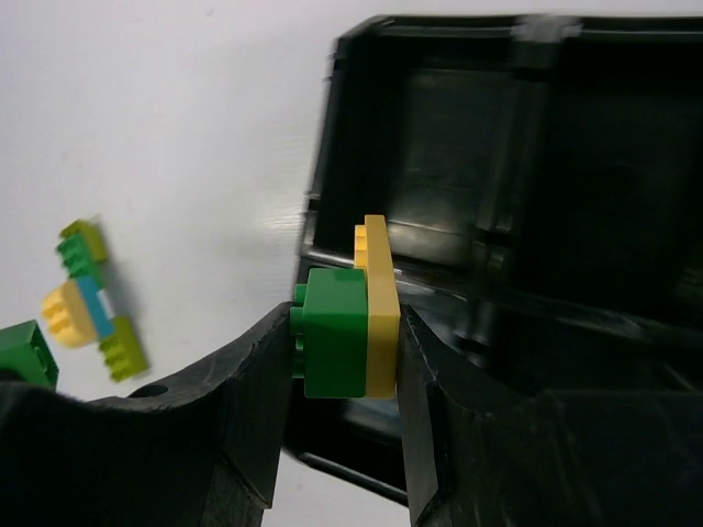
**Which lateral direction should the yellow lego at pixel (x=64, y=310) be displaced in so that it is horizontally centred in the frame, the camera remaining stationary?**
Right

**If the robot picked up the dark green lego at pixel (x=331, y=306) and carried it to the yellow lego at pixel (x=64, y=310), would that object end up farther from the camera or closer to it than where it started?**
Farther

**With the dark green lego at pixel (x=331, y=306) as reference, answer right or left: where is the yellow lego at pixel (x=64, y=310) in the image?**
Left

**right or left: where does the black tray at pixel (x=525, y=148) have to go to get to the green brick at pixel (x=74, y=251)?**
Left

**The black tray at pixel (x=525, y=148) is fixed in place. Closer to the camera or farther from it: which way does the dark green lego at pixel (x=331, y=306) have to go to reach it?**
Farther

**The dark green lego at pixel (x=331, y=306) doesn't move, so does the green brick at pixel (x=74, y=251) have to travel farther from the camera or closer to the camera to get to it?**
Closer

